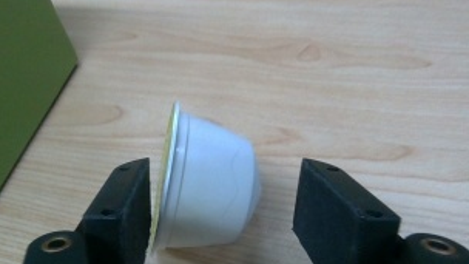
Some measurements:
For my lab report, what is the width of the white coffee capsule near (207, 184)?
2.8 cm

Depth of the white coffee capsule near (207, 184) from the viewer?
8.8 cm

